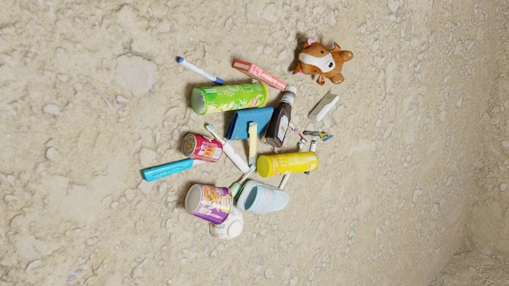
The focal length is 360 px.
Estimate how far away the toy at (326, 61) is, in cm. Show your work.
Opposite edges: (297, 60), (344, 78)
Real size parallel to the image plane ≈ 15.7 cm
Size in the image = √((344 - 297)² + (78 - 60)²) = 50 px
Depth = focal length · real size / size in the image = 360 · 15.7 / 50 = 113.0 cm
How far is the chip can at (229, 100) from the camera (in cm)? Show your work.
Opposite edges: (190, 101), (268, 94)
Real size parallel to the image plane ≈ 21.0 cm
Size in the image = √((268 - 190)² + (101 - 94)²) = 78 px
Depth = focal length · real size / size in the image = 360 · 21.0 / 78 = 96.9 cm
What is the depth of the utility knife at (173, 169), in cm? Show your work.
Opposite edges: (146, 180), (205, 161)
Real size parallel to the image plane ≈ 16.4 cm
Size in the image = √((205 - 146)² + (180 - 161)²) = 62 px
Depth = focal length · real size / size in the image = 360 · 16.4 / 62 = 95.2 cm
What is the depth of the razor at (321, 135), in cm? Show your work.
Opposite edges: (303, 131), (333, 136)
Real size parallel to the image plane ≈ 11.0 cm
Size in the image = √((333 - 303)² + (136 - 131)²) = 30 px
Depth = focal length · real size / size in the image = 360 · 11.0 / 30 = 132.0 cm
